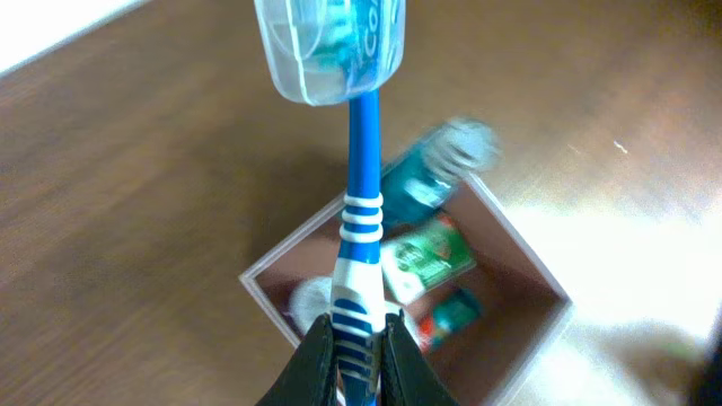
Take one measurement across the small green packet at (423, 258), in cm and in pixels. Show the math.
True span ≈ 5.4 cm
Edges: (409, 233), (438, 284)
Span in pixels = √((438 − 409)² + (284 − 233)²) = 59 px
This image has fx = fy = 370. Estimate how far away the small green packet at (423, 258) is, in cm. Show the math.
Depth = focal length × true span / span in pixels = 370 × 5.4 / 59 = 33.9 cm
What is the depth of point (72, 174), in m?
0.309
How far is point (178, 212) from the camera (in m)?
0.324
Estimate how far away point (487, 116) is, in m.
0.439
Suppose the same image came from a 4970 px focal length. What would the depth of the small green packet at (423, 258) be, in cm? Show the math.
Depth = focal length × true span / span in pixels = 4970 × 5.4 / 59 = 454.9 cm
